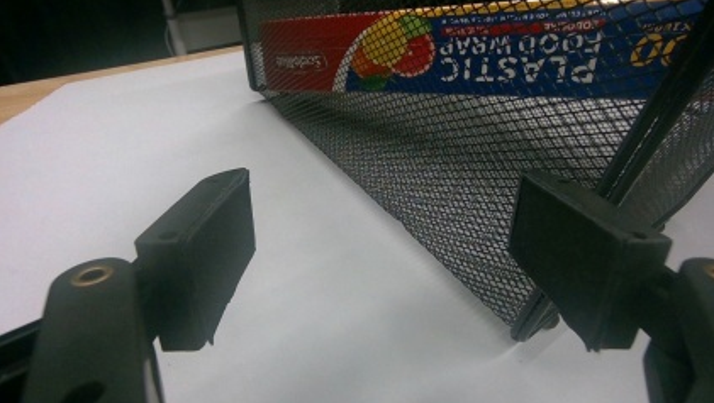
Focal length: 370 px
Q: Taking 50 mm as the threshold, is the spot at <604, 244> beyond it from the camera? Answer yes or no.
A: Yes
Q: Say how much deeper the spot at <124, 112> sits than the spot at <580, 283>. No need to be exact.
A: Estimated 245 mm.
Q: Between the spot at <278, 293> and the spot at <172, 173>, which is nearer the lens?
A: The closer one is the spot at <278, 293>.
